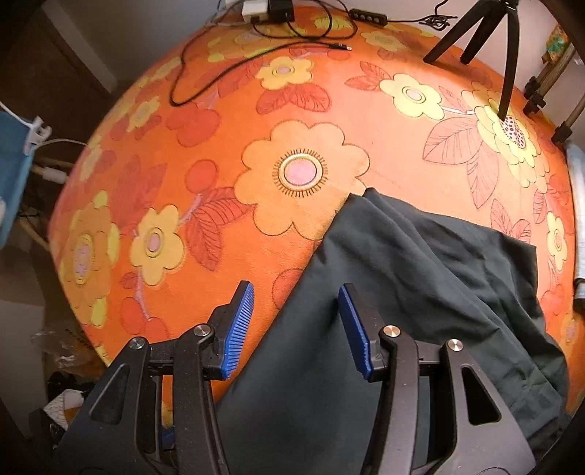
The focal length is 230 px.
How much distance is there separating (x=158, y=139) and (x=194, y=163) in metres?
0.077

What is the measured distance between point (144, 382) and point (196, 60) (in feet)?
1.262

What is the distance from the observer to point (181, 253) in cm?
16.0

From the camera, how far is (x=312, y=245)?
0.492 ft

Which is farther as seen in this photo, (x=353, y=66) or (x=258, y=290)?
(x=353, y=66)

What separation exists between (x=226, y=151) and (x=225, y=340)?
0.157 meters

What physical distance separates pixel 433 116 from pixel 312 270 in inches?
7.36

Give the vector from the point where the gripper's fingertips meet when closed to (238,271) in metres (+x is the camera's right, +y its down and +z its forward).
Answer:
(-0.040, -0.008, 0.021)

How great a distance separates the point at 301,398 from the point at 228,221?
13.6cm

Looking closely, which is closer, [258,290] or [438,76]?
[258,290]

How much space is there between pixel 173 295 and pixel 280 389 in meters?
0.105

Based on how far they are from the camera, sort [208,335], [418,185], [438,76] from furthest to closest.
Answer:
[438,76], [418,185], [208,335]

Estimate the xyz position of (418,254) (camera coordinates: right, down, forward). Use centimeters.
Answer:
(7.6, 1.5, 12.1)

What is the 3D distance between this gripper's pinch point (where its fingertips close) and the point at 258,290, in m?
0.030

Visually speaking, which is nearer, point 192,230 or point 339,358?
point 339,358

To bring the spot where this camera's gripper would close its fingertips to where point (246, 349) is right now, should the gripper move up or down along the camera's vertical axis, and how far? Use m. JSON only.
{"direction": "down", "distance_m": 0.045}

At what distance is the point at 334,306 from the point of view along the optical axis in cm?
12.9

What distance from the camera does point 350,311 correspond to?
9.2cm

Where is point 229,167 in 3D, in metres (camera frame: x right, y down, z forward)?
(-0.053, -0.051, 0.175)

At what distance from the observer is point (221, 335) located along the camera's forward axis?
0.075 metres

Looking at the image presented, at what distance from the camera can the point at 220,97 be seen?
206 millimetres

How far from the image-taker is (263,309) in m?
0.142

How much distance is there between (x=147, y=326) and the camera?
147 millimetres

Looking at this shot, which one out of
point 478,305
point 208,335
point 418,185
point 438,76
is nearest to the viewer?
point 208,335

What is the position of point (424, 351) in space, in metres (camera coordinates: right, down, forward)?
(0.050, 0.046, 0.066)

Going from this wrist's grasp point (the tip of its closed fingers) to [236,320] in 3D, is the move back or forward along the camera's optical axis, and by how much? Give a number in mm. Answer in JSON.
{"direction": "back", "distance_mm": 43}

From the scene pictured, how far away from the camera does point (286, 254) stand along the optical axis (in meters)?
0.150
